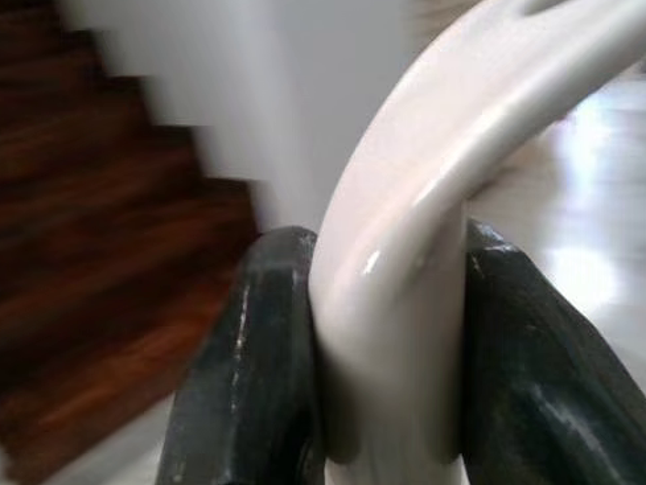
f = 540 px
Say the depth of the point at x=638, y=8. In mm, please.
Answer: 87 mm.
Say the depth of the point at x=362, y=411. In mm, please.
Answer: 67 mm.
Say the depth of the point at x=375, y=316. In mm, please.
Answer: 60 mm.
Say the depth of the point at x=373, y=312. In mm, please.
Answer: 60 mm.
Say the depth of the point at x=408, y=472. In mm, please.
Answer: 74 mm.
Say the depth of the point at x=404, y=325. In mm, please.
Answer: 60 mm.
